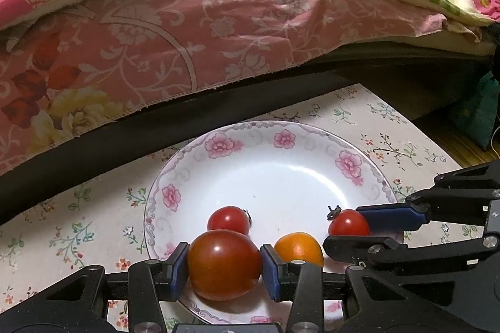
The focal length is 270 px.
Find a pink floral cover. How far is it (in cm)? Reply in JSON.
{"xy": [163, 43], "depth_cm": 20.6}
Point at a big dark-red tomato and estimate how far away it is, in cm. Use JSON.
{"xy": [225, 264], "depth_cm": 12.4}
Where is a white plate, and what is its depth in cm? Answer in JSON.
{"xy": [275, 168], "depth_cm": 23.4}
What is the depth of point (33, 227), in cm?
20.8
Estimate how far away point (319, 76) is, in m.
0.291
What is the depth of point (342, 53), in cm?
29.7
